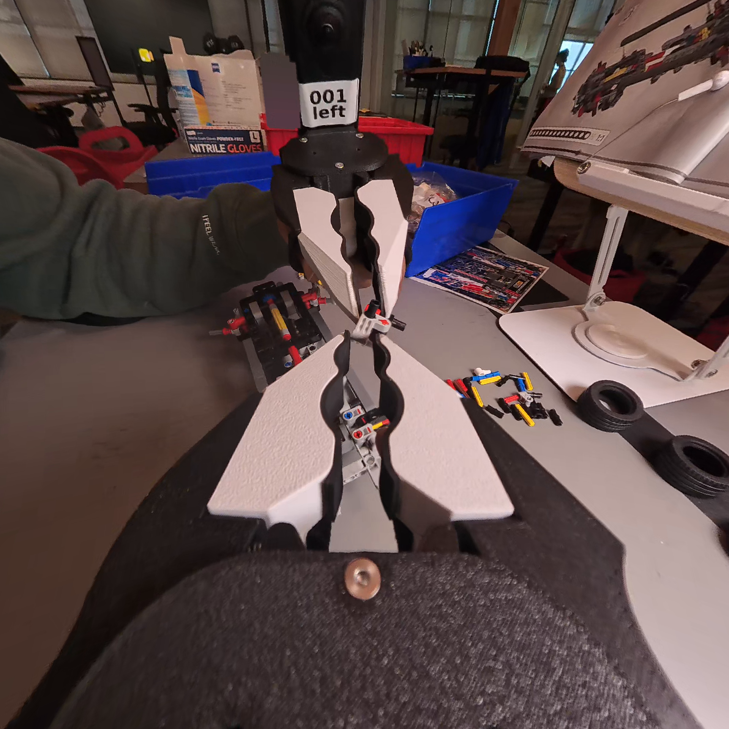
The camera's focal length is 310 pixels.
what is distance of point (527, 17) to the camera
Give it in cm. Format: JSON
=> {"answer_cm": 455.5}
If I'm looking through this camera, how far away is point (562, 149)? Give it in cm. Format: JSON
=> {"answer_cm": 33.9}
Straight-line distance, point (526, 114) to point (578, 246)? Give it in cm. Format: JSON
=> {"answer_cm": 415.6}
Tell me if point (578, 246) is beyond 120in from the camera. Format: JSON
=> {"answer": false}
